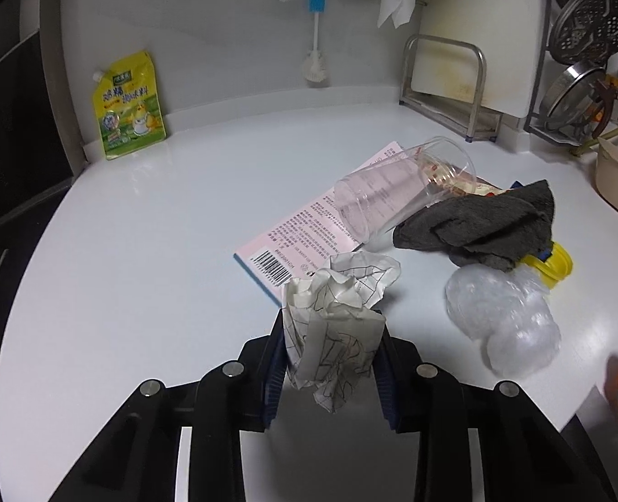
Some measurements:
Which one is less deep in the scene, the point at (x=421, y=278) or the point at (x=536, y=127)? The point at (x=421, y=278)
What's the distance to the point at (x=533, y=66) from the camera position? 22.8 centimetres
Looking at this photo, what's the depth of the point at (x=251, y=21)? 35.4 centimetres
From where this photo was taken, how far away is the point at (x=512, y=218)? 14.7 centimetres
